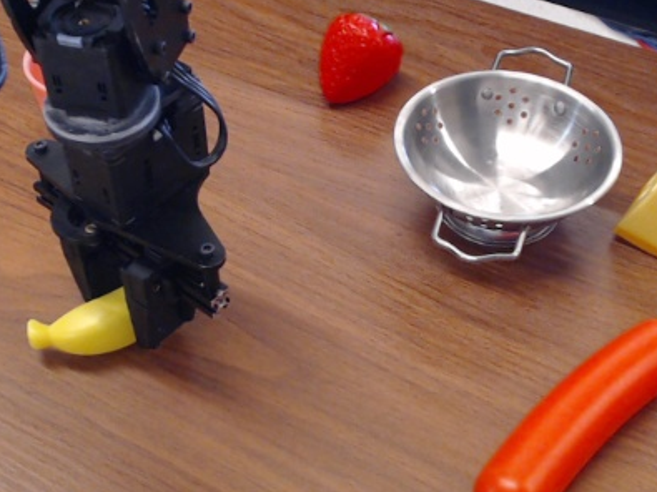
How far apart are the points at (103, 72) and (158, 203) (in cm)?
6.8
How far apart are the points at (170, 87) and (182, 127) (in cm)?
1.7
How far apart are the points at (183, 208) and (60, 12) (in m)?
0.086
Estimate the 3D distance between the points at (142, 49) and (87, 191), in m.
0.072
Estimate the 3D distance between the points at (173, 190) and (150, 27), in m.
0.077
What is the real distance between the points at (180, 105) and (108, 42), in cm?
5.0
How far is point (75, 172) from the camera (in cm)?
36.6
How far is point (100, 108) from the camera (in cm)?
33.5
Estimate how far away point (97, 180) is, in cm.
35.9
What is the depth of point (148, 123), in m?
0.343
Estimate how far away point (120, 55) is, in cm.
32.3
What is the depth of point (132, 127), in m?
0.338
